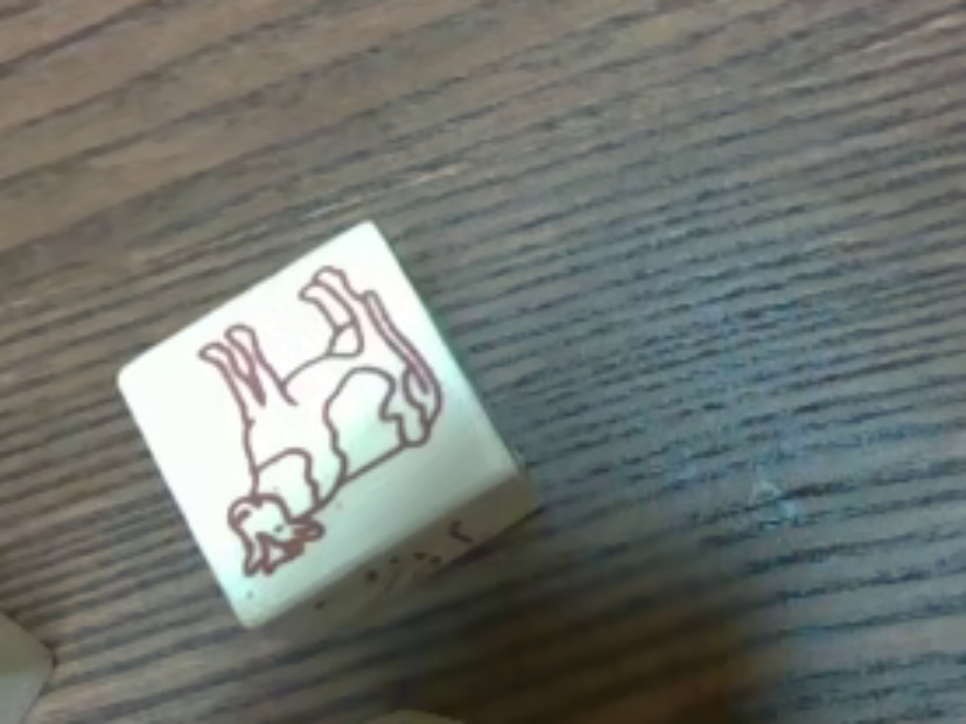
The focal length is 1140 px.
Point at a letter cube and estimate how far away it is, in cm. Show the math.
Position in the image: (337, 459)
Endpoints: (186, 521), (457, 362)
Span in pixels = √((457 - 186)² + (521 - 362)²) = 314 px
Physical span ≈ 2.9 cm
Distance = focal length × physical span / span in pixels = 1140 × 2.9 / 314 = 10.5 cm
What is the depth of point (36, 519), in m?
0.141
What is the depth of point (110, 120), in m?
0.148
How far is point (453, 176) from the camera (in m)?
0.141
